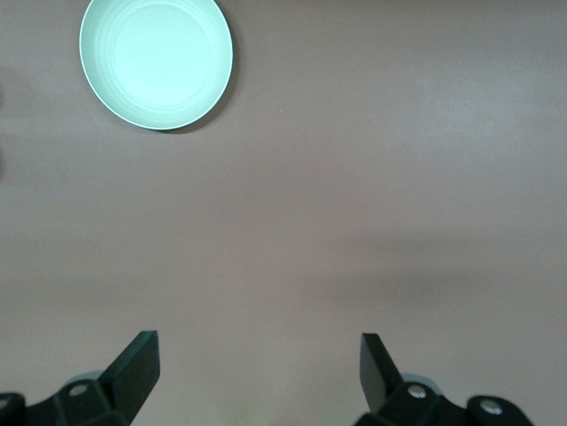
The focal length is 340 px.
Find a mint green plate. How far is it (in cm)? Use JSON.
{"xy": [156, 57], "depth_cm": 53.1}
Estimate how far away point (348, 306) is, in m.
0.616
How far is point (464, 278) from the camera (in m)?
0.614
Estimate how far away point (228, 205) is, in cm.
57.8
